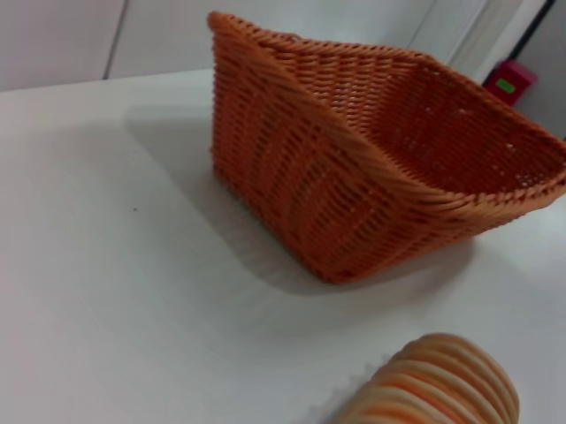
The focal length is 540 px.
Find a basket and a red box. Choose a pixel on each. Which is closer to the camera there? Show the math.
Basket: pixel (292, 177), depth: about 30.1 cm
Red box: pixel (508, 81), depth: about 249.5 cm
Depths: 30.1 < 249.5
Answer: basket
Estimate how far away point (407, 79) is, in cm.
50.8
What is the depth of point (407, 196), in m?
0.24
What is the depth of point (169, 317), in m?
0.25
